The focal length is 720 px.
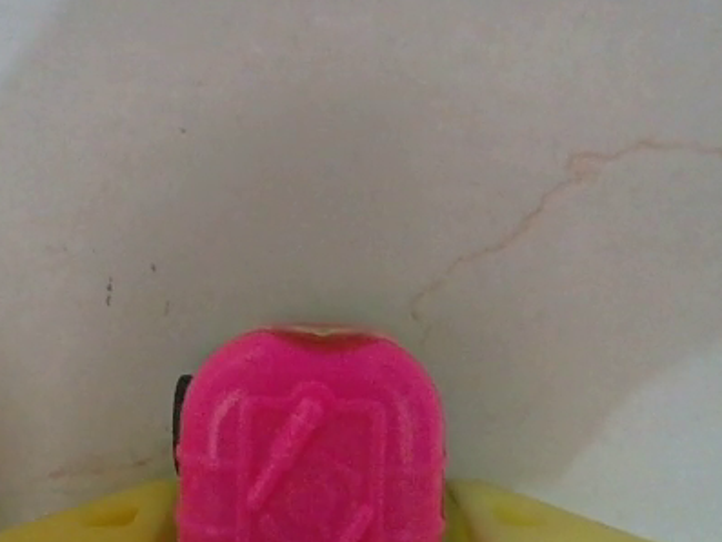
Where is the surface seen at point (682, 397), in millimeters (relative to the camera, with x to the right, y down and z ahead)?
(44, 17, 102)

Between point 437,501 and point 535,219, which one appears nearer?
point 437,501

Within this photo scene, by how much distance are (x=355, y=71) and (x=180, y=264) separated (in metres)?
0.034

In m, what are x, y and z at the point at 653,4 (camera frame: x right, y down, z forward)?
(0.037, -0.034, 0.094)

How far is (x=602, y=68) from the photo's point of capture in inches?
3.71

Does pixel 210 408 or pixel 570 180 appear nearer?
pixel 210 408

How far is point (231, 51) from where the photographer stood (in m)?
0.089

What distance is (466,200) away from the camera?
3.74 inches

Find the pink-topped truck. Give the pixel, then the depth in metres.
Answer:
(308, 504), 0.071 metres

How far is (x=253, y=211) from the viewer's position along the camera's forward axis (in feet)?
0.303

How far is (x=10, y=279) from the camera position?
0.090 meters

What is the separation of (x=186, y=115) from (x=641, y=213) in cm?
6.1

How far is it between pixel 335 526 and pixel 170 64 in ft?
0.192

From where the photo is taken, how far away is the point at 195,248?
0.092 metres

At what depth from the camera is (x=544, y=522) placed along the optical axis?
0.079 m

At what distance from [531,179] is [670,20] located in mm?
27

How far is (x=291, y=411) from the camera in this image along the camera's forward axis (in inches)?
2.82
